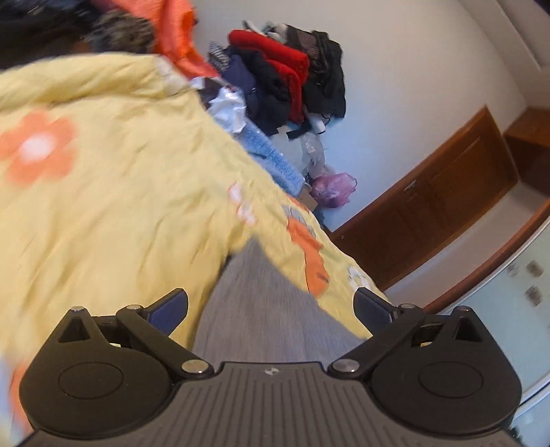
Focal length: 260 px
* **farther item, the wooden door at (430, 206) vs the blue towel at (272, 155):** the wooden door
* **distance from camera to the purple bag at (333, 189):** 1.85 m
* **nearer item, the small grey garment at (261, 303) vs the surface at (430, 272):** the small grey garment at (261, 303)
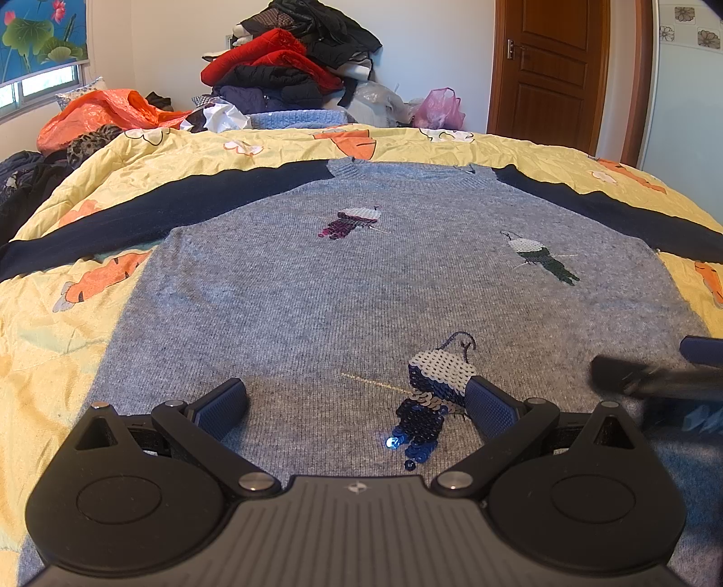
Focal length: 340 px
* **farther item, the grey sweater at (361, 289) vs the sequin bird at (434, 388):** the grey sweater
* **distance from camera to the surface at (490, 308):** 0.18 m
* **nearer item, the surface at (196, 264) vs the surface at (266, 191):** the surface at (196, 264)
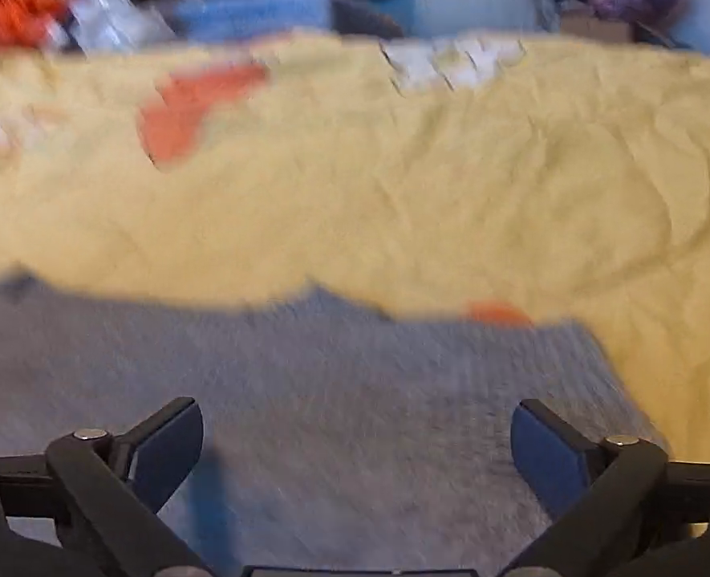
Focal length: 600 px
* **farther item, the grey knit garment at (288, 373) vs the surface at (618, 507):** the grey knit garment at (288, 373)
* **distance from camera to the surface at (456, 225):** 0.26 m
* **nearer item, the surface at (419, 24) vs the surface at (568, 161):** the surface at (568, 161)
